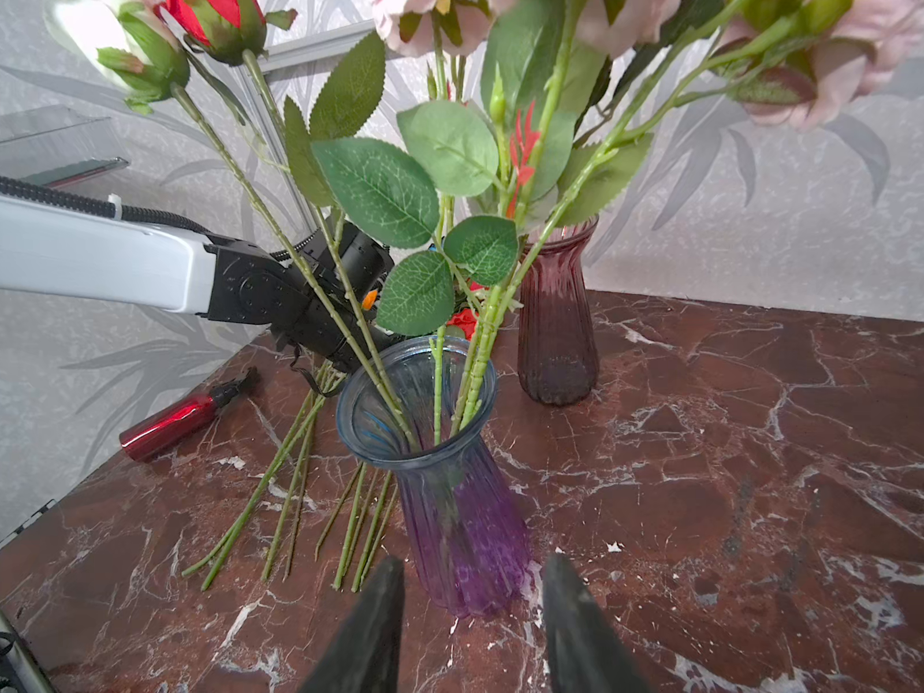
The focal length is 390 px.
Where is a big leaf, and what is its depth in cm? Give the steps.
Pixel: (381, 186)
Edge pixels: (344, 209), (414, 160)
Size in the image = sqrt((414 - 344)^2 + (209 - 160)^2) = 85 px
True size: about 3.4 cm
Depth = focal length * true size / size in the image = 390 * 3.4 / 85 = 15.6 cm
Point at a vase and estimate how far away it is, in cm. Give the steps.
Pixel: (558, 357)
Edge pixels: (520, 310), (589, 310)
Size in the image = 589 - 520 = 69 px
True size: about 7.7 cm
Depth = focal length * true size / size in the image = 390 * 7.7 / 69 = 43.5 cm
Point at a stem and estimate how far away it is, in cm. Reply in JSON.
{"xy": [369, 544], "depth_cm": 41.0}
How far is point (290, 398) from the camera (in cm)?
61.3
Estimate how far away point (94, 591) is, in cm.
43.4
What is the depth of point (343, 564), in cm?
39.9
